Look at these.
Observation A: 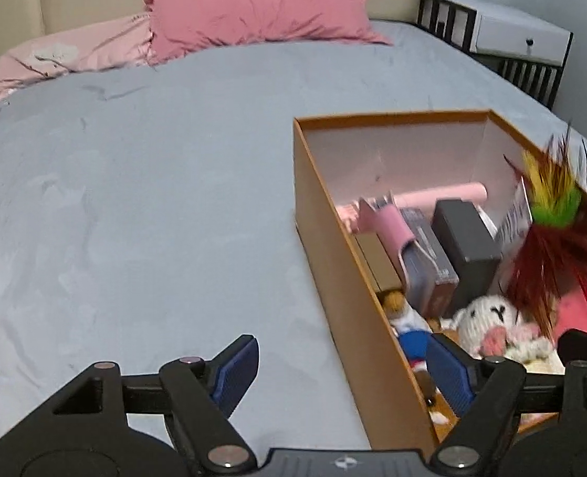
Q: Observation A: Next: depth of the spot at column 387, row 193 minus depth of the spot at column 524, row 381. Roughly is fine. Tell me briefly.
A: Approximately 0.34 m.
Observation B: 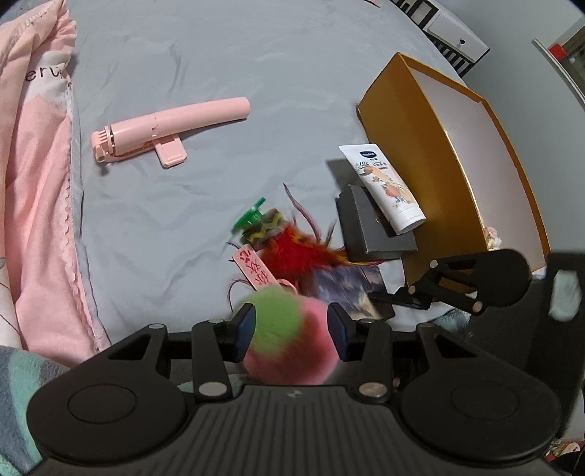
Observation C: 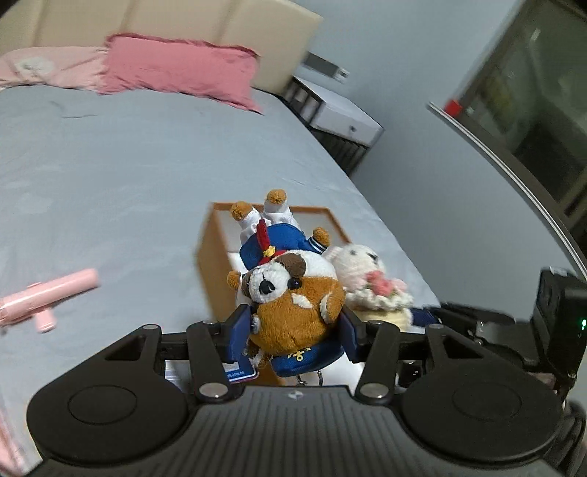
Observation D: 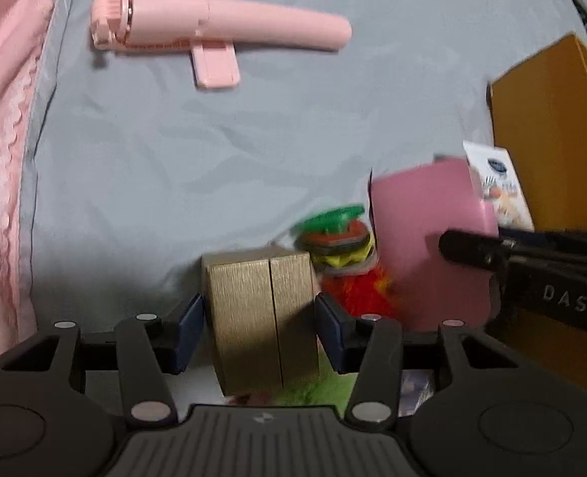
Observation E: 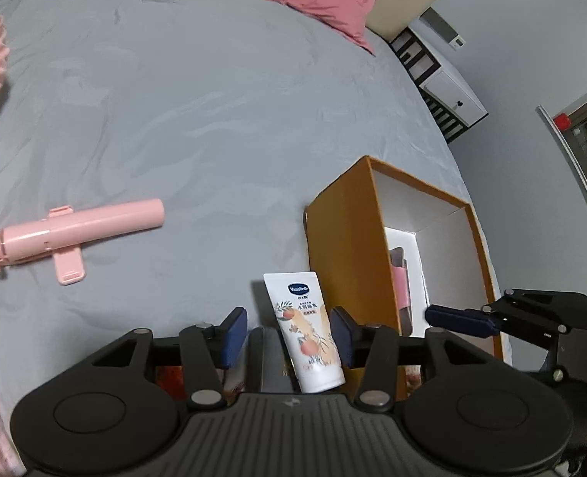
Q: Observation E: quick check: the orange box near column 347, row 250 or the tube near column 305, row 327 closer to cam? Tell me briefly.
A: It looks like the tube is nearer.
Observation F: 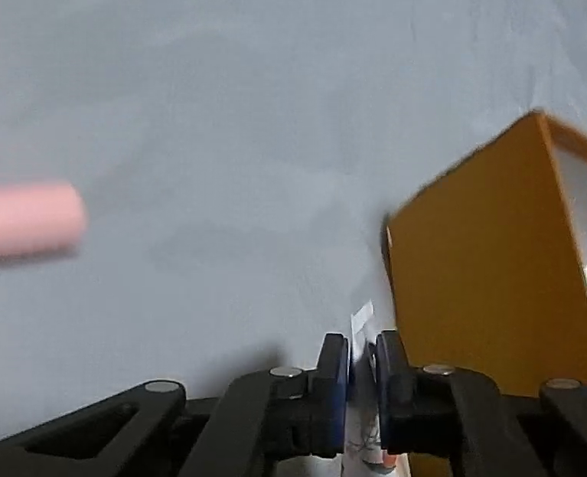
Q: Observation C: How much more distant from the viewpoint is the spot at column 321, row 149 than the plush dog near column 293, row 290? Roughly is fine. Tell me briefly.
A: By about 0.90 m.
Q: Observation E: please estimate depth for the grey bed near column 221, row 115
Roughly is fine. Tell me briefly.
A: Close to 0.36 m.
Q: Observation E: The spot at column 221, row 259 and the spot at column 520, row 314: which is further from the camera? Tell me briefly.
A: The spot at column 221, row 259 sits farther back.
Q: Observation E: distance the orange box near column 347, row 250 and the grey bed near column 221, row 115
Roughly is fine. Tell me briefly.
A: Straight line: 0.25 m.
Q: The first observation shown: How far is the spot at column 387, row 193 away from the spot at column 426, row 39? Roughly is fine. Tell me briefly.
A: Approximately 0.92 m.
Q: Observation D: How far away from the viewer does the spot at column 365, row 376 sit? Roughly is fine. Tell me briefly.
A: About 0.08 m.
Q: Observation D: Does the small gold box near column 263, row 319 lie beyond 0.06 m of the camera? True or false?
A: true
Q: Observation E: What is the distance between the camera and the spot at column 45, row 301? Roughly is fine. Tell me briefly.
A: That's 0.18 m.
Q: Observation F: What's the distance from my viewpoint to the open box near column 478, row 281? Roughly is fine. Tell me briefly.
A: I'd estimate 0.25 m.
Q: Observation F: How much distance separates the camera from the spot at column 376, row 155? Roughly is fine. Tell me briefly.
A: Close to 0.36 m.
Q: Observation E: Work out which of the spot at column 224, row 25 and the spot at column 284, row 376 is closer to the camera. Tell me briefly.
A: Going with the spot at column 284, row 376.
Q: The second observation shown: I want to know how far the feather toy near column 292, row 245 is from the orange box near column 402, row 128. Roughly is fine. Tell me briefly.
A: I'd say 0.19 m.
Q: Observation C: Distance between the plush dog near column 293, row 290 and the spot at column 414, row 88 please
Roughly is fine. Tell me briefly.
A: 1.75 m or so.
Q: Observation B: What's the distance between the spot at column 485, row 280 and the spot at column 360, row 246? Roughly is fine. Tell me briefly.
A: Somewhere around 0.12 m.
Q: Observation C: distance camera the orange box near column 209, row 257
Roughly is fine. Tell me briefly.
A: Roughly 0.38 m.
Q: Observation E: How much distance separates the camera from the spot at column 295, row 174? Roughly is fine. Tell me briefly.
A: It's about 0.38 m away.
